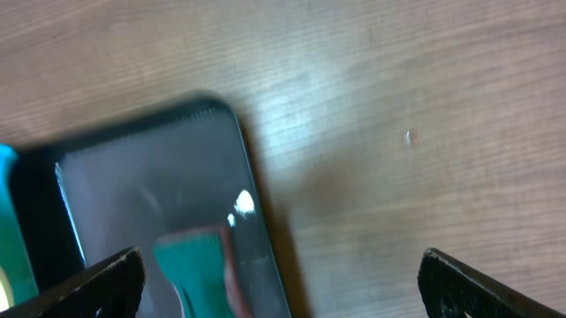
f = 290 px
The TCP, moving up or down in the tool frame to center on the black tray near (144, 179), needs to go 0.048 metres down.
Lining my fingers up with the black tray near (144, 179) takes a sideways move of 0.118 metres to the left.
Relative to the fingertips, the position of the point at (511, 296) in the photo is lower.
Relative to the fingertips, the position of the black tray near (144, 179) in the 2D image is higher.
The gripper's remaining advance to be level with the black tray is 0.143 metres.
